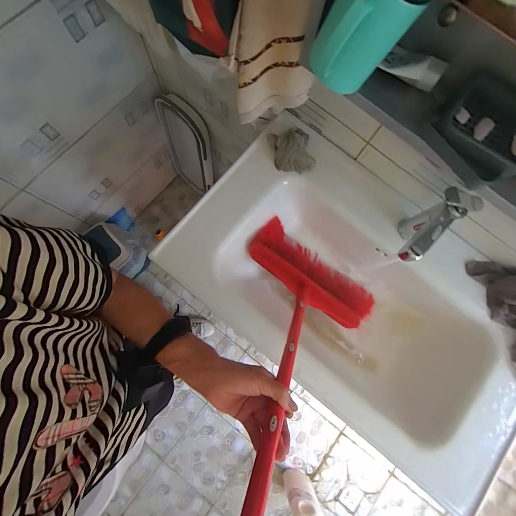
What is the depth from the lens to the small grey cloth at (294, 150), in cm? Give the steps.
Edges: (288, 129), (301, 173)
True size across the view ≈ 10.4 cm
Apparent size = √((301 − 288)² + (173 − 129)²) = 46 px
Focal length ≈ 250 px
Distance from the camera = focal length × true size ÷ apparent size = 250 × 10.4 ÷ 46 = 56.5 cm
